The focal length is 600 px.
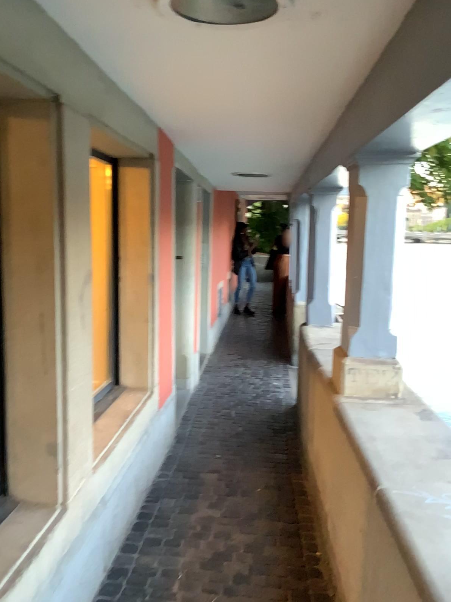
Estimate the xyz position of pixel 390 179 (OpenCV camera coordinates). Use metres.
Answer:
(0.74, -0.54, 2.72)

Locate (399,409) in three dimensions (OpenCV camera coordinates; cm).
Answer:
(75, 47, 262)

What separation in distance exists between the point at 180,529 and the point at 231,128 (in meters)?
2.30

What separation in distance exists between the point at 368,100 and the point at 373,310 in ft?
3.25

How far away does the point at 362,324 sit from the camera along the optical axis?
2.92 m

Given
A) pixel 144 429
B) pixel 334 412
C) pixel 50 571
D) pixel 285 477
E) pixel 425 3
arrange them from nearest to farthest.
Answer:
pixel 425 3, pixel 50 571, pixel 334 412, pixel 144 429, pixel 285 477

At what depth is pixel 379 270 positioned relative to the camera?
2.85 meters

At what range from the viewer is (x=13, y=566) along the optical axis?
1.68m

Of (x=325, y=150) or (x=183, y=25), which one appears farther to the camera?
(x=325, y=150)

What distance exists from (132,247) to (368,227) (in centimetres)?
143

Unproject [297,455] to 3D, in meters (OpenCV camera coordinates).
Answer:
(0.48, 1.04, 4.04)

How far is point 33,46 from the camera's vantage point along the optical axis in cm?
170

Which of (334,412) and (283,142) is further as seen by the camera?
(283,142)

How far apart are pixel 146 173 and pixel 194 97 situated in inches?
34.2

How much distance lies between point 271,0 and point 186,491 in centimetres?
252

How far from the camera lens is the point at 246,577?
2538mm

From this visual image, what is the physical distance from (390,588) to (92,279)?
219 centimetres

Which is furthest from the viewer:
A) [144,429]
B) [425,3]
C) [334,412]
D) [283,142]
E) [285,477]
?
[283,142]

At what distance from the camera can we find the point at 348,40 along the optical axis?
6.73 ft

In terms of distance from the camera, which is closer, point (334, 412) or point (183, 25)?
point (183, 25)

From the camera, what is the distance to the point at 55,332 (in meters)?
2.05

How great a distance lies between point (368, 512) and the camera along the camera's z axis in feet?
6.13

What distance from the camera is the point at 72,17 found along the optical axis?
1848 mm
